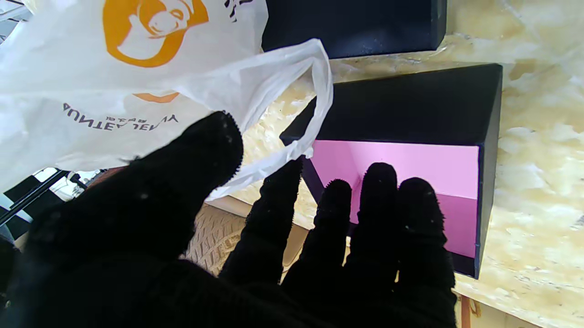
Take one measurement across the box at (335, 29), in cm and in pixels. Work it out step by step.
Physical span ~ 12.2 cm
Opposite edges: (264, 29), (445, 29)
Span in the image = 445 - 264 = 181 px
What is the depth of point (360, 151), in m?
0.267
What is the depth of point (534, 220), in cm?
20.7
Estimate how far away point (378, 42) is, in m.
0.152
